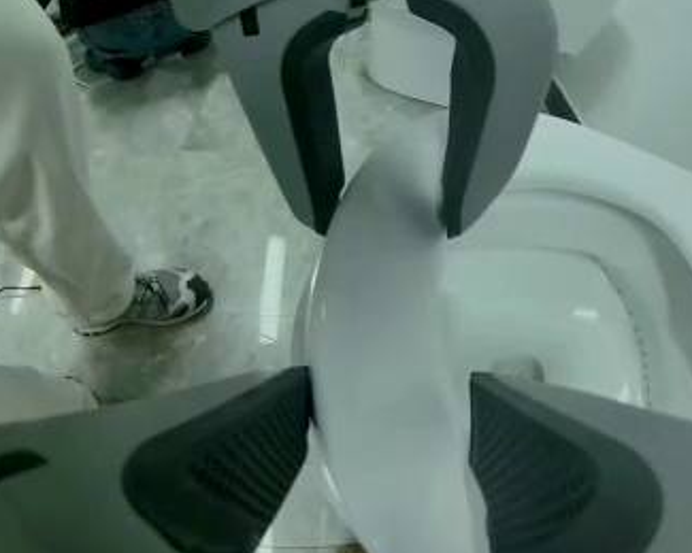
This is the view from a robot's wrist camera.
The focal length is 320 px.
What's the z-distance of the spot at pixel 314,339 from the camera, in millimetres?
~115 mm
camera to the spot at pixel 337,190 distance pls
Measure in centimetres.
~13.7 cm
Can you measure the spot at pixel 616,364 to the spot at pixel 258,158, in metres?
~0.815 m
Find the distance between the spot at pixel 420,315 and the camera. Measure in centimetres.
~11.4 cm
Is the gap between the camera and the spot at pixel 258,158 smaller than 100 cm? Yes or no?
yes
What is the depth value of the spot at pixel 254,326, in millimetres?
~626 mm
